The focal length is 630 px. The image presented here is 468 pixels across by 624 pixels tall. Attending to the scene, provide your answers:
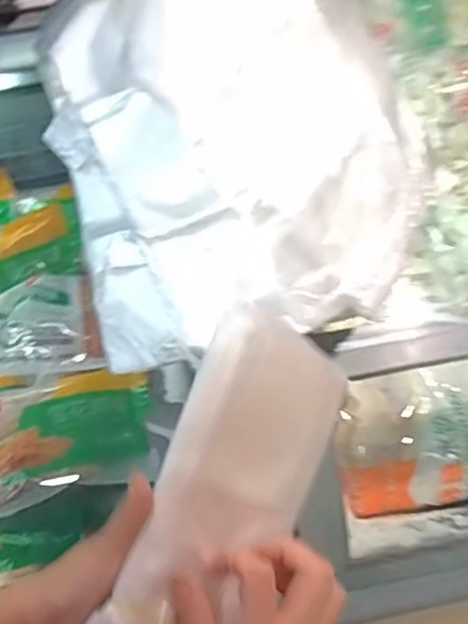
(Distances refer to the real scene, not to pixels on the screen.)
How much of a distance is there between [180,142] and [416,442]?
0.546 m

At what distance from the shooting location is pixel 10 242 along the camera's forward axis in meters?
0.968

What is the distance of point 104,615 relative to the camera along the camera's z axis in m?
0.322

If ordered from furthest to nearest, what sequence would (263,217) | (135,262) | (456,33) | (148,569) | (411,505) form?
(456,33) > (411,505) > (135,262) > (263,217) > (148,569)

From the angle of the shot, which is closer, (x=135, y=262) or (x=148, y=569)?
(x=148, y=569)

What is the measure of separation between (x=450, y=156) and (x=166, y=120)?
2.441 ft

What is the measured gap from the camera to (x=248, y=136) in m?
0.575

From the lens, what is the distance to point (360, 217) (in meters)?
0.602

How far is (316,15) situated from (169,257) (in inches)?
10.52

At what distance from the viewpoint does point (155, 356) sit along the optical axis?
23.16 inches

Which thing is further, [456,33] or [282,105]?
[456,33]

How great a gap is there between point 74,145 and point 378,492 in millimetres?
607

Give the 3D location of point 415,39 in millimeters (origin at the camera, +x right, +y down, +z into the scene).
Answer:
(348, -522, 1311)

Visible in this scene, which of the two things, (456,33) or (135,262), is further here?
(456,33)

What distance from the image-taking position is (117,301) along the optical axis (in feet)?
1.982

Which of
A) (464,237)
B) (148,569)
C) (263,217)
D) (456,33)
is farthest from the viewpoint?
(456,33)

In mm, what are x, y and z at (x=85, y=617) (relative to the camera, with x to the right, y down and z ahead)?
(-83, 170, 329)

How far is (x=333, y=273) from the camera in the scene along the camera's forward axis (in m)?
0.570

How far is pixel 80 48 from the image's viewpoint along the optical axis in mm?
575

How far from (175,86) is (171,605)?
16.46 inches

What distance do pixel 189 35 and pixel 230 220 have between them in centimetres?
16.3

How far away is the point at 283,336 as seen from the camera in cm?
37.7

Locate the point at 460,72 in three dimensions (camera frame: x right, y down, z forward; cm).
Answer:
(38.8, -41.0, 117.0)
